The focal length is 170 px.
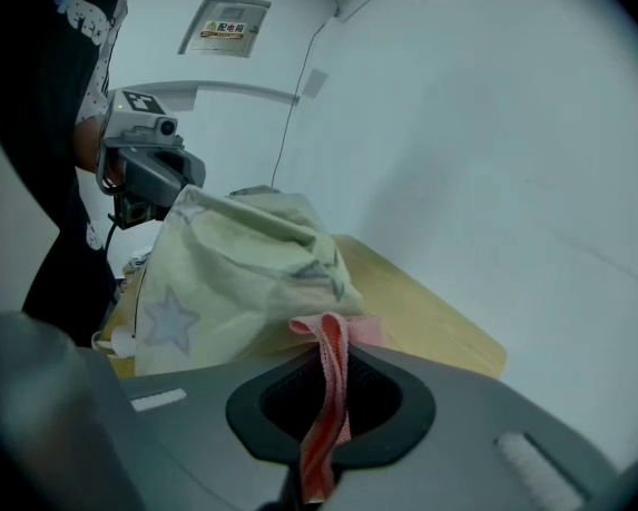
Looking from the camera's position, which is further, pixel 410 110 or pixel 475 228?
pixel 410 110

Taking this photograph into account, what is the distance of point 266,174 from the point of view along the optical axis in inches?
43.23

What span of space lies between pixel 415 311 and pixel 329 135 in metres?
0.878

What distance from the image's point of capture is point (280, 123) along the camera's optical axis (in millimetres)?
951

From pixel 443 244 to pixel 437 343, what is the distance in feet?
0.748

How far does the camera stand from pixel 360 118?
1.792 feet

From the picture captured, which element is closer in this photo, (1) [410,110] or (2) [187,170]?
(2) [187,170]

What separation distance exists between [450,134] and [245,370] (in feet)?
1.723

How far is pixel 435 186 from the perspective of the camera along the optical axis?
0.335m

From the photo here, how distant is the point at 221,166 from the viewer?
37.89 inches

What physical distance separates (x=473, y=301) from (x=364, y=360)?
35.8 centimetres

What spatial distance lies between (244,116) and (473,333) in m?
1.439

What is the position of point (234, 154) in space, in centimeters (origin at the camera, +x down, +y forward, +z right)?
(-66.0, 95.6, -56.0)

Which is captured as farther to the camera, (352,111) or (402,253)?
(352,111)

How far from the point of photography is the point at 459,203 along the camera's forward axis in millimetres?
288

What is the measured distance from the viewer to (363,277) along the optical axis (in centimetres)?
38.0

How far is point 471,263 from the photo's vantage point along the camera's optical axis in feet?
0.887

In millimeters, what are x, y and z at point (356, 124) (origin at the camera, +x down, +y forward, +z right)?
(-532, 568, 143)

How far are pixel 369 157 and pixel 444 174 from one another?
0.296 meters

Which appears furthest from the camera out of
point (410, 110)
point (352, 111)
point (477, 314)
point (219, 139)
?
point (219, 139)

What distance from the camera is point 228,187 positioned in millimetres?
1050

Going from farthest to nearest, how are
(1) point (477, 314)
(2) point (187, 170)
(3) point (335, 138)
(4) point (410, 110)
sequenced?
(3) point (335, 138), (4) point (410, 110), (1) point (477, 314), (2) point (187, 170)

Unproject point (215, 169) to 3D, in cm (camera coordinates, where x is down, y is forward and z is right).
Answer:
(-56.2, 95.9, -68.7)
